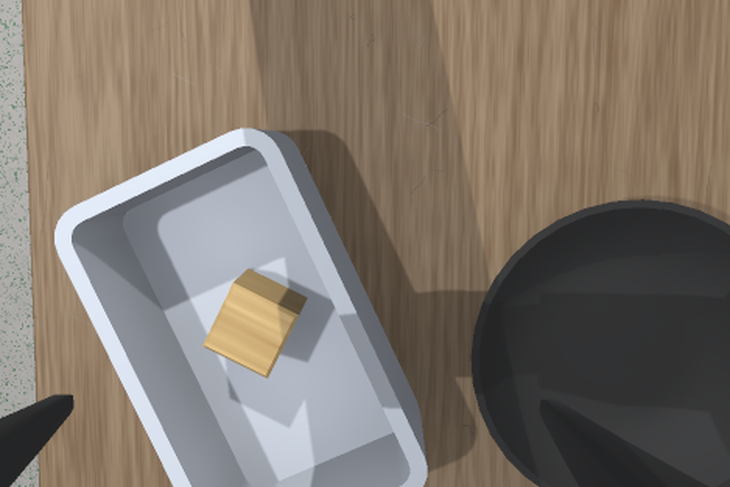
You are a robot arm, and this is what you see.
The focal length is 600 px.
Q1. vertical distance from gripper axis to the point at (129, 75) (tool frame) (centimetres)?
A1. Up: 8.8 centimetres

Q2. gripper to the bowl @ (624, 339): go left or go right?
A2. Right

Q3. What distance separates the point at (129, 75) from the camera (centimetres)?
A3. Around 25.5 centimetres

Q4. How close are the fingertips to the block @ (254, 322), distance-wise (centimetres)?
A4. Around 9.7 centimetres

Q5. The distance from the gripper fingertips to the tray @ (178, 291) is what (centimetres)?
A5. Around 13.9 centimetres

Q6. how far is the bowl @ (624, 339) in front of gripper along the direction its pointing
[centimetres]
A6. Around 11.2 centimetres

